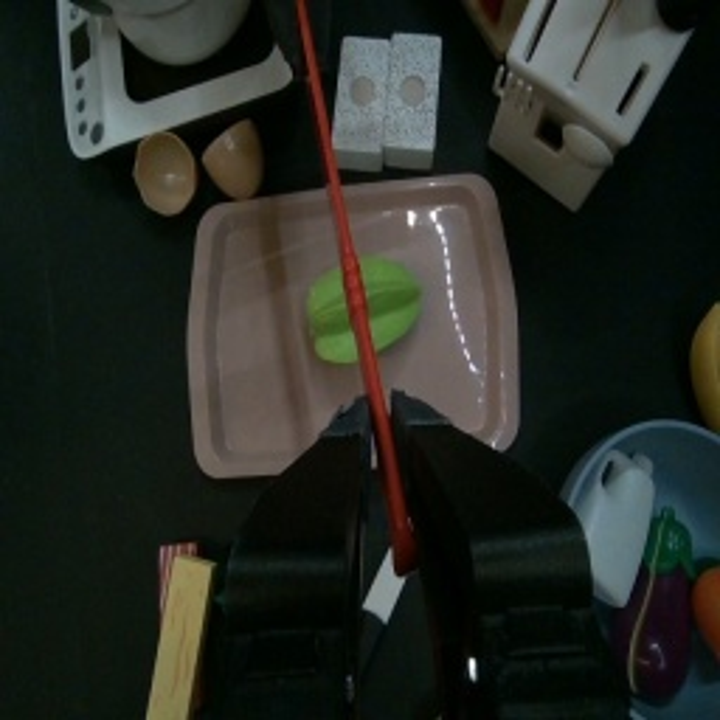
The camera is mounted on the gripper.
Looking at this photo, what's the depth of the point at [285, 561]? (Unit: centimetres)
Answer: 7 cm
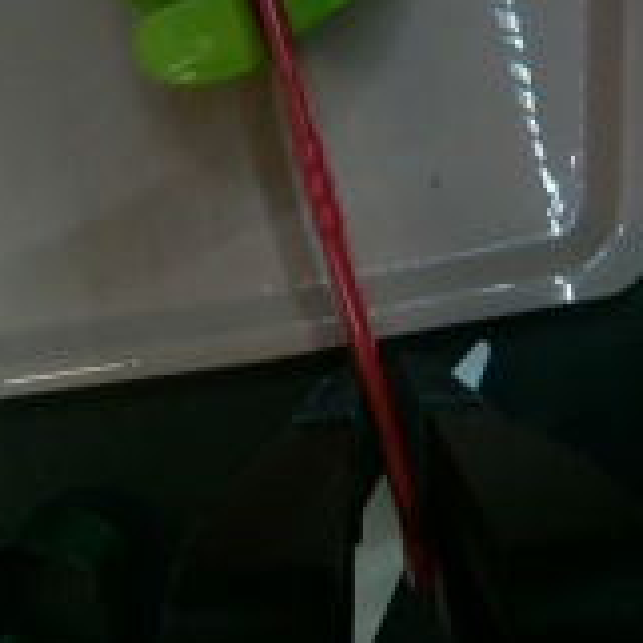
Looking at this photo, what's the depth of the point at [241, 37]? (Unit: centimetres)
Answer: 15 cm
